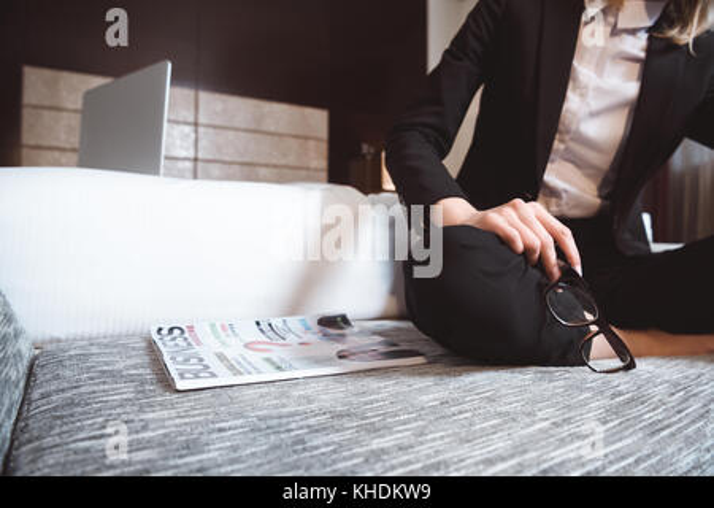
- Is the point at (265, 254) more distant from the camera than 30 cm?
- Yes
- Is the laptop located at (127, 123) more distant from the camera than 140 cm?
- No
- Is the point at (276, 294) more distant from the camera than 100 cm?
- No
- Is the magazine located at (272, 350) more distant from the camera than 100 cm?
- No
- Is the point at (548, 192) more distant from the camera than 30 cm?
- Yes
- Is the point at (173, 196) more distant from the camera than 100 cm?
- No
